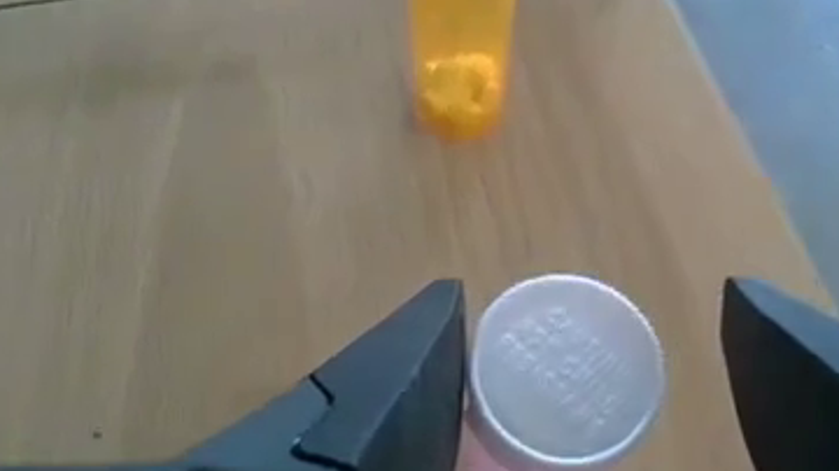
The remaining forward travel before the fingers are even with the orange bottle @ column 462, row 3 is 0.057 m.
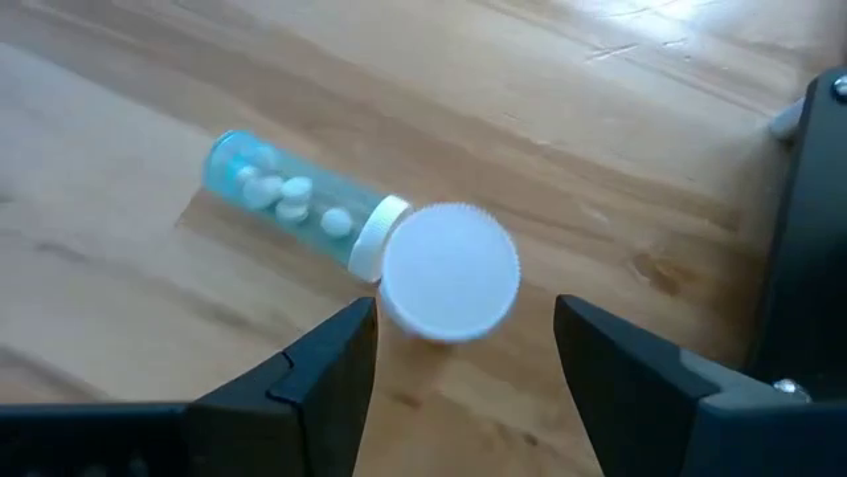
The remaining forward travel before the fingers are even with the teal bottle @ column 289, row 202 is 0.041 m.
